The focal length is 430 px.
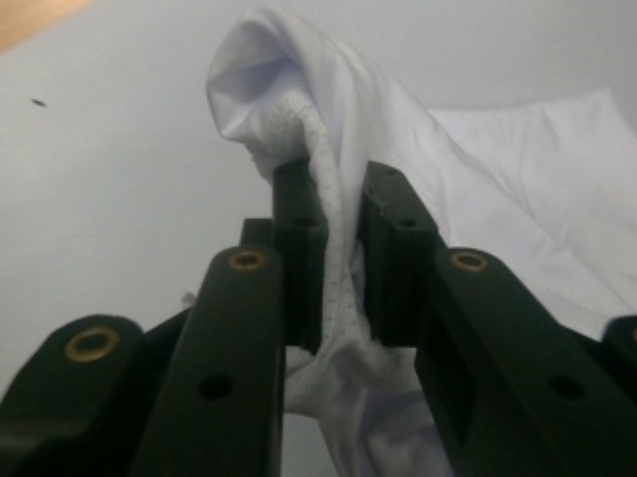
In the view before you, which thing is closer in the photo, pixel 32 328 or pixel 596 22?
pixel 32 328

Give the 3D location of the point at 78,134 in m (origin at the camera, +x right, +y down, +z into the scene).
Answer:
(-0.108, -0.047, 0.190)

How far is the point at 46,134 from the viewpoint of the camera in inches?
7.44

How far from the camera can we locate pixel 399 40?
0.217 m

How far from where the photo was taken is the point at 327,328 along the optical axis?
0.089 meters

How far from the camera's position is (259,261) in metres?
0.079

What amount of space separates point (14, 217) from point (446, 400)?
0.611 ft

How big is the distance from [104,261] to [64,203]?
0.032 metres

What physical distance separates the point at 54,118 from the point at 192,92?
63mm

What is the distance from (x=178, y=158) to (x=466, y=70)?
0.479ft

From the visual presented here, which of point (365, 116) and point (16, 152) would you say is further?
point (16, 152)

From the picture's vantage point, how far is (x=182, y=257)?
17.9cm

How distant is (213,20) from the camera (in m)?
0.212

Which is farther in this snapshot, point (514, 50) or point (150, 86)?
point (514, 50)

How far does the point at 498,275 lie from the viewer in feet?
0.247

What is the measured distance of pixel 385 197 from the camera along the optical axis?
3.68 inches

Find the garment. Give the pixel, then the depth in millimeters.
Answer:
[498, 179], 197 millimeters

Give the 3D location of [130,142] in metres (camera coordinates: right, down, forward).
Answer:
(-0.085, -0.043, 0.191)
